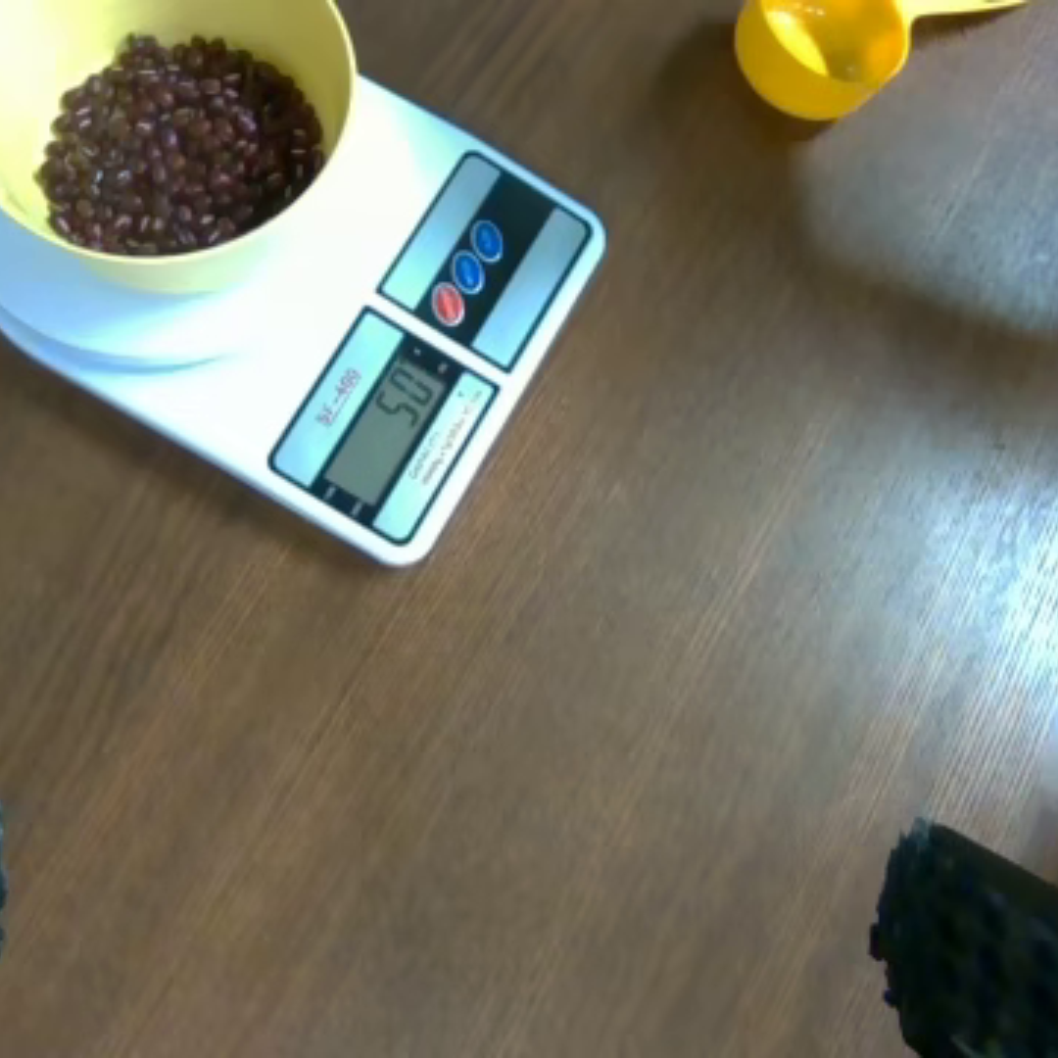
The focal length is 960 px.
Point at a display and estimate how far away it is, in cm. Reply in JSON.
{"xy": [392, 421], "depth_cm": 33.1}
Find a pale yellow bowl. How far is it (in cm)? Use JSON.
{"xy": [33, 45], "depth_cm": 30.1}
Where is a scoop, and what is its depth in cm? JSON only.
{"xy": [824, 48], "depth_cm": 37.5}
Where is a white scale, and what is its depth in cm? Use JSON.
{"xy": [333, 377], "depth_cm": 32.9}
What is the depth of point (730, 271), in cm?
37.2
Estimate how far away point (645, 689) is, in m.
0.335
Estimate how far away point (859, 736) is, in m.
0.336
